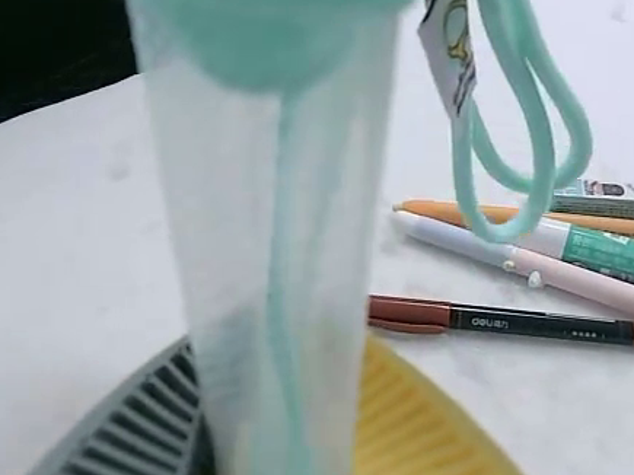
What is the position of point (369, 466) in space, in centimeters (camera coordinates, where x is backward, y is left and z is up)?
(-11.8, -0.9, -4.0)

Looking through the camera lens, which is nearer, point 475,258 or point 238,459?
point 238,459

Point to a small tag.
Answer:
(448, 44)

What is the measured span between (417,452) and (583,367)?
0.168 meters

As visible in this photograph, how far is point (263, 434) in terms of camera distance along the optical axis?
132 mm

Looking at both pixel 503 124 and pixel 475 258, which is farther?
pixel 503 124

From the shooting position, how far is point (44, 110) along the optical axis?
442 millimetres

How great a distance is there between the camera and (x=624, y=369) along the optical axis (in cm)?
25.9

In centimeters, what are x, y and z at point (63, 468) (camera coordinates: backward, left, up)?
(-10.8, 4.1, -3.7)

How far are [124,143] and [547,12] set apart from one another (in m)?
0.311

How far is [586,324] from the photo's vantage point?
26.6cm

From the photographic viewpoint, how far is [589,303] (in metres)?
0.283

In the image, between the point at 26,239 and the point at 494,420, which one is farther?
the point at 26,239

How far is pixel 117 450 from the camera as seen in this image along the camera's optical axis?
0.113 m

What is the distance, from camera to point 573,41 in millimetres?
440

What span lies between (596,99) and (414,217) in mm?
154

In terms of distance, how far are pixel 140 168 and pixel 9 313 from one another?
0.115 meters

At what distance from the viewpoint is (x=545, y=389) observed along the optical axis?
256mm
